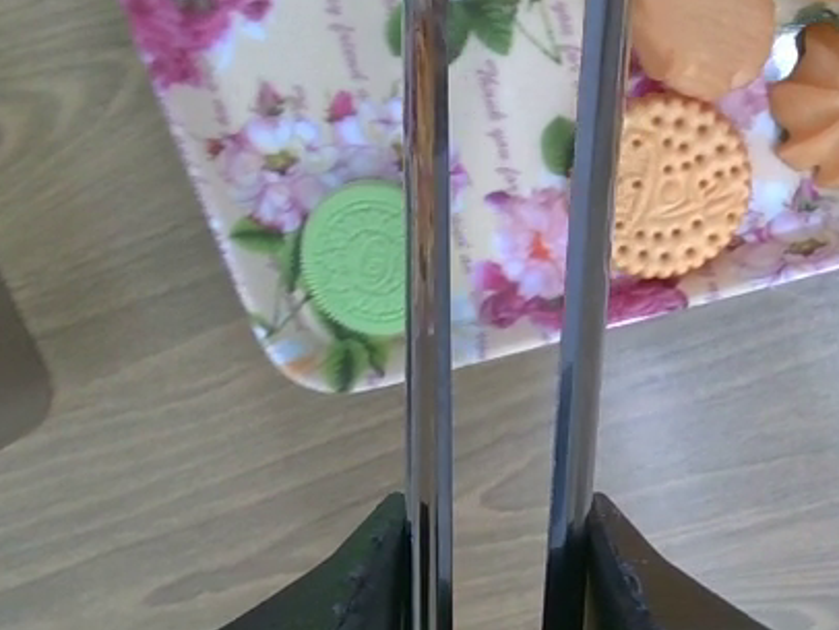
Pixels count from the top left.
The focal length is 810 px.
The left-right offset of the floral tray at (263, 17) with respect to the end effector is 0.064 m to the left.
